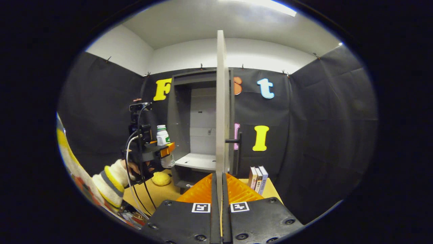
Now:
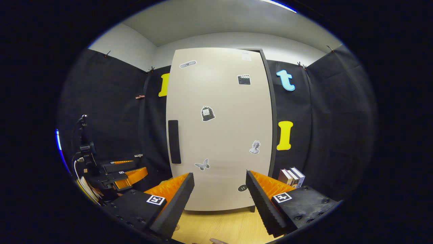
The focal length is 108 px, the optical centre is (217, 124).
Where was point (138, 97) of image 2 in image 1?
[135, 100]
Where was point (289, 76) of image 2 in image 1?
[270, 84]
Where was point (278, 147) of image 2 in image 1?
[254, 148]
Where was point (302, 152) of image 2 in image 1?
[278, 154]
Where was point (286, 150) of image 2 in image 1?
[262, 151]
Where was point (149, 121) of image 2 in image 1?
[144, 122]
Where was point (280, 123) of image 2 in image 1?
[256, 127]
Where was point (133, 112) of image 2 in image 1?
[130, 114]
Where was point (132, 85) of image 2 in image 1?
[130, 89]
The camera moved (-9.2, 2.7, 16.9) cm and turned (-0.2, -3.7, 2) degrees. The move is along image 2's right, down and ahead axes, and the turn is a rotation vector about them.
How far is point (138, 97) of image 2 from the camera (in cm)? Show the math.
Match in image 1: (135, 100)
Lens distortion: too large to triangulate
Estimated depth ~ 88.8 cm
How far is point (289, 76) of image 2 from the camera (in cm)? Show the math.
Match in image 1: (270, 84)
Lens distortion: too large to triangulate
Estimated depth ~ 81.2 cm
